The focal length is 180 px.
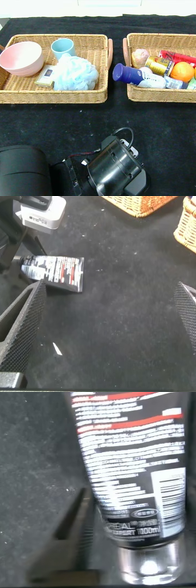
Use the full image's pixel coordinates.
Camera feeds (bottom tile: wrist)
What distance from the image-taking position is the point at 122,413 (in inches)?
3.23

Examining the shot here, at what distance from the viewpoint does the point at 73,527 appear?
0.274 feet

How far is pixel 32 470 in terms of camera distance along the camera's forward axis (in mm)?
127

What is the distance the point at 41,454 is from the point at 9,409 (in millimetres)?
31

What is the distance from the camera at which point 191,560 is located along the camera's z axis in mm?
146

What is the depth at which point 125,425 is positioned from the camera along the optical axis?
0.082 meters

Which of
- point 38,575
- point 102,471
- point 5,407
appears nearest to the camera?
point 38,575

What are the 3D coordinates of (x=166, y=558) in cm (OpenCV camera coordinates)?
(3.8, 3.7, 9.1)

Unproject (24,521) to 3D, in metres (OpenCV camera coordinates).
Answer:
(-0.056, 0.025, 0.145)

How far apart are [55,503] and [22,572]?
81 millimetres

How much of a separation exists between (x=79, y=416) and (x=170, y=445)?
0.153 feet

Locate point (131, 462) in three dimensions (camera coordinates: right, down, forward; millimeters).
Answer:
(17, -13, 84)

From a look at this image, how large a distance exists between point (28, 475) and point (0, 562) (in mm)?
88

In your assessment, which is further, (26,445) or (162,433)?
(26,445)

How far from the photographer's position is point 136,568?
0.093m

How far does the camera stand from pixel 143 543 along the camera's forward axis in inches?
3.54

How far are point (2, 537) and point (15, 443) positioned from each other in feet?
0.260

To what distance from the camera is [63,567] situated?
0.218 feet

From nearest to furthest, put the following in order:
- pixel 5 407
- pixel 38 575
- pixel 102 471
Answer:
pixel 38 575, pixel 102 471, pixel 5 407

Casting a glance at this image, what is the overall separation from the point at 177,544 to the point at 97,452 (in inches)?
2.60

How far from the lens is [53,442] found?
118mm

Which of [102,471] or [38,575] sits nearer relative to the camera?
[38,575]

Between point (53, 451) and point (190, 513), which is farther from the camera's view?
point (53, 451)
